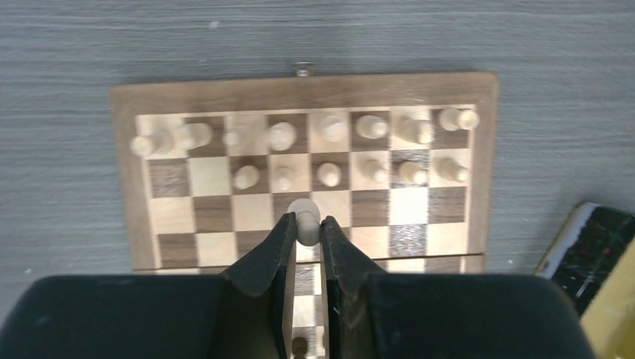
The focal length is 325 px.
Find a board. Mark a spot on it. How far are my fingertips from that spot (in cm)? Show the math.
Where the fingertips would meet: at (306, 222), depth ≈ 14.9 cm
Board: at (126, 180), depth ≈ 24.5 cm
Forward = object depth − fingertip depth = 24.5 − 14.9 = 9.6 cm
Right of the fingertips ≈ -13.9 cm
Down from the fingertips ≈ -2.1 cm
Total distance = √(forward² + right² + down²) = √(9.6² + (-13.9)² + (-2.1)²) = 17.0 cm
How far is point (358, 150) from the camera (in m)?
0.246
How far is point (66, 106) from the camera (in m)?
0.257
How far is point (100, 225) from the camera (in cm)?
27.7
